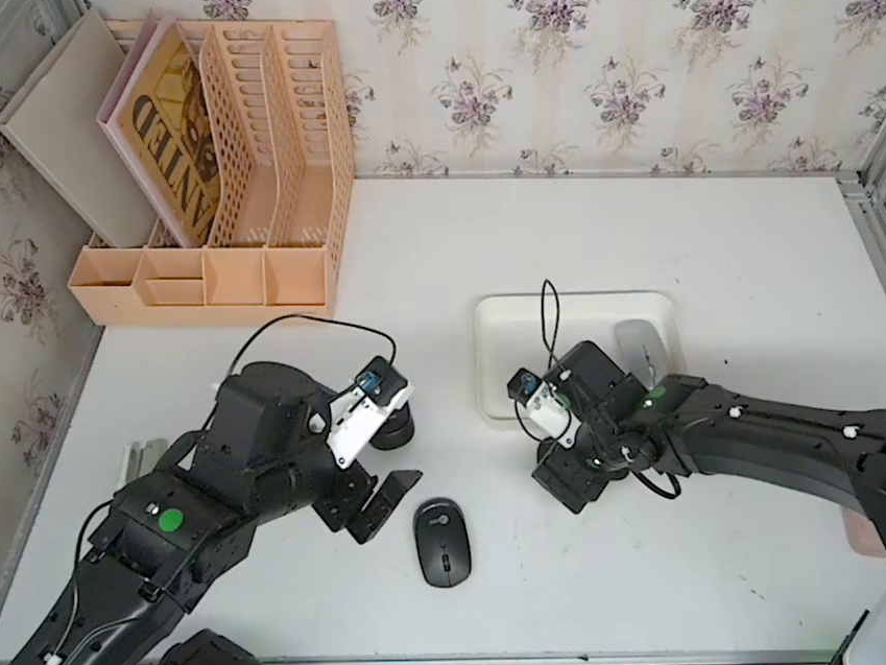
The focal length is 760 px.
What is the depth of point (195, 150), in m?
1.046
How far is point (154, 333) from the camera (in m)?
1.043
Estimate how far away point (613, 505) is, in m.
0.885
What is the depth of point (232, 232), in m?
1.124
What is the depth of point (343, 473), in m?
0.643
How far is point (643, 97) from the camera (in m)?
1.175
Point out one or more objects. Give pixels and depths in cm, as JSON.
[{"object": "black Lecoo scroll mouse", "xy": [441, 527], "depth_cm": 85.2}, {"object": "yellow cover book", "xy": [163, 121], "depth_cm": 96.6}, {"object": "peach desk file organizer", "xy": [205, 169], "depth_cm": 106.6}]
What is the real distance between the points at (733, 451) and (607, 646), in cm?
33.4
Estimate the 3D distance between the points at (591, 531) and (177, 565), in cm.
51.7
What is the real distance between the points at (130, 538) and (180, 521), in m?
0.032
